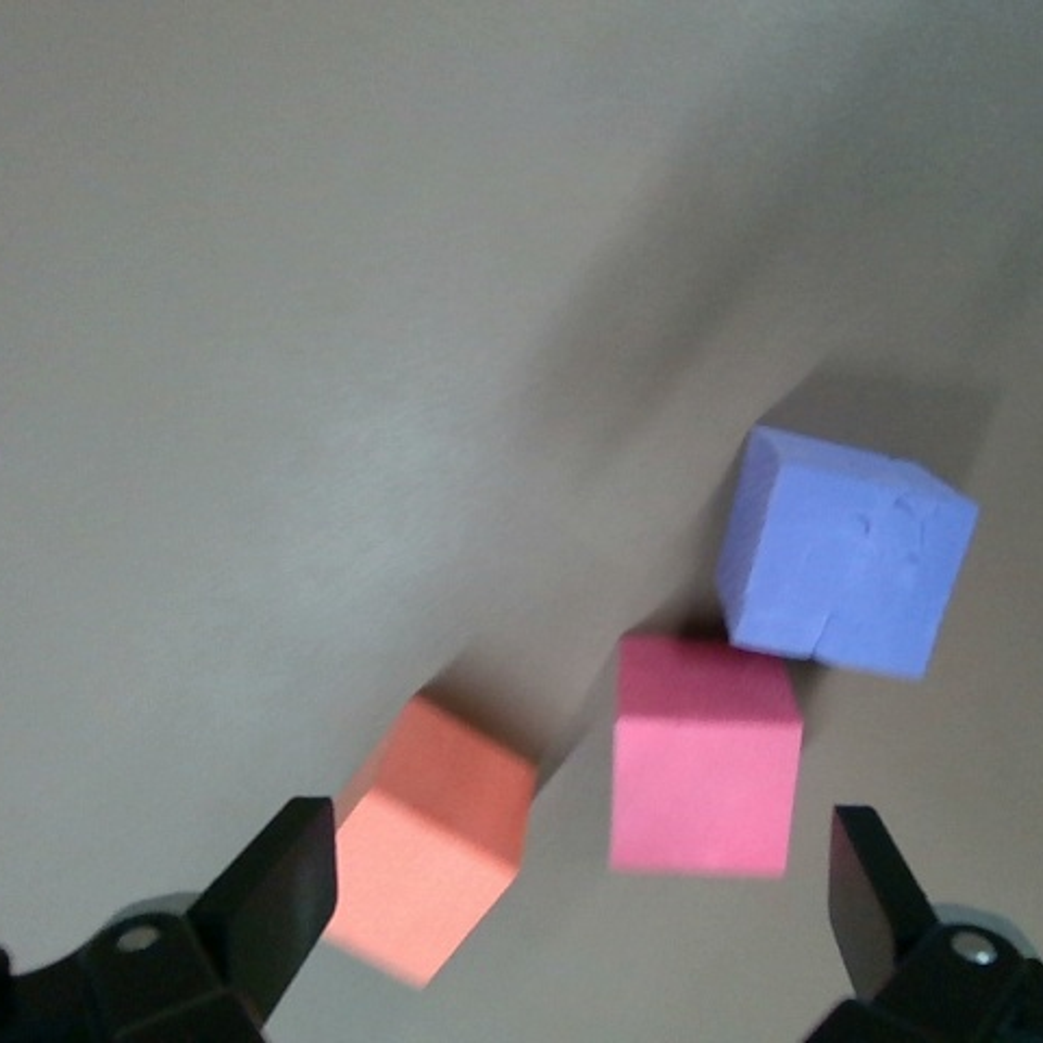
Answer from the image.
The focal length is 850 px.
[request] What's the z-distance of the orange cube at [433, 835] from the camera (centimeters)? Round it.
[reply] approx. 28 cm
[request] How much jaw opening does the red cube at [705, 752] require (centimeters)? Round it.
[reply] approx. 6 cm
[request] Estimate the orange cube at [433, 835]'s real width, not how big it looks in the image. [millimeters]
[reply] approx. 58 mm
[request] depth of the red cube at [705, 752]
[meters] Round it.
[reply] approx. 0.27 m
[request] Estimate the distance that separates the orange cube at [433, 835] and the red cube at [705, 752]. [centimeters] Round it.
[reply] approx. 9 cm
